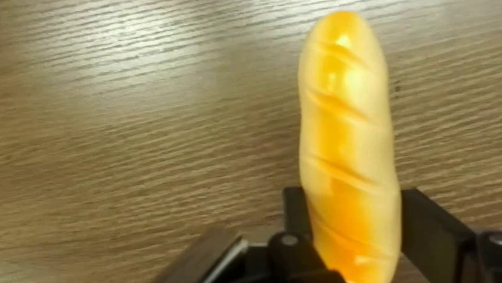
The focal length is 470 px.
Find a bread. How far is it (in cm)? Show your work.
Pixel: (346, 123)
Opposite edges: (299, 164), (394, 154)
Span in pixels = sqrt((394 - 299)^2 + (164 - 154)^2) = 96 px
Physical span: about 3.4 cm
Distance from the camera = focal length * physical span / span in pixels = 470 * 3.4 / 96 = 16.6 cm
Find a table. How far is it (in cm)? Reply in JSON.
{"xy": [124, 142], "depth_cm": 24.5}
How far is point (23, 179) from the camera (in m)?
0.25
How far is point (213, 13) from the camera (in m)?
0.24
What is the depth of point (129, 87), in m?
0.24
